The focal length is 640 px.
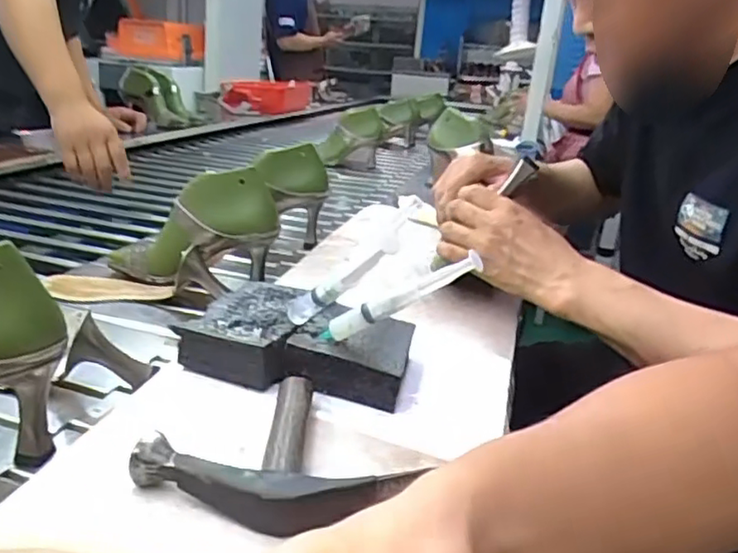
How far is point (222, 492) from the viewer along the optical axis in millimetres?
331

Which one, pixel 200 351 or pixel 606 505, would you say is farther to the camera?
pixel 200 351

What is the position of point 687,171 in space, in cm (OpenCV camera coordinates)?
(32.9, -10.9, 69.0)

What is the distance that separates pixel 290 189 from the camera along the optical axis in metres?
0.935

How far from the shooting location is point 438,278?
43.5cm

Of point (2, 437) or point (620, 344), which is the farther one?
point (620, 344)

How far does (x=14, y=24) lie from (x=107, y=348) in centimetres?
79.7

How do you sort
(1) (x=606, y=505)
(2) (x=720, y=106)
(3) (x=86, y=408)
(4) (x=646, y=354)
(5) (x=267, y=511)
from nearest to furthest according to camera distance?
(1) (x=606, y=505) < (5) (x=267, y=511) < (3) (x=86, y=408) < (4) (x=646, y=354) < (2) (x=720, y=106)

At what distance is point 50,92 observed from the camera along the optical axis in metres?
1.012

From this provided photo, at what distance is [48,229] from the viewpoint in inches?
39.25

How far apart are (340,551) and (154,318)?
1.767ft

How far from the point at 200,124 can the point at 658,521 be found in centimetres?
188.0

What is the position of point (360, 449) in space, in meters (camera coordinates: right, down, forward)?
(-0.006, 0.109, 0.407)

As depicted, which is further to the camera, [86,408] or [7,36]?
[7,36]

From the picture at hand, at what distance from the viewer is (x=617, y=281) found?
590mm

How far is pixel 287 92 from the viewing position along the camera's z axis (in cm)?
259.7

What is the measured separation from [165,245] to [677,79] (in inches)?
22.21

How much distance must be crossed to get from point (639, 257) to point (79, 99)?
84.4 centimetres

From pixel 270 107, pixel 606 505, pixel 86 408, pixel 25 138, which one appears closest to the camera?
pixel 606 505

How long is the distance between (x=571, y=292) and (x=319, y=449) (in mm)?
312

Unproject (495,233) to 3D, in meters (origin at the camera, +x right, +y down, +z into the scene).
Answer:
(0.123, -0.043, 0.639)

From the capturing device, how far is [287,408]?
1.343 ft

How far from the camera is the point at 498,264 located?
637 millimetres
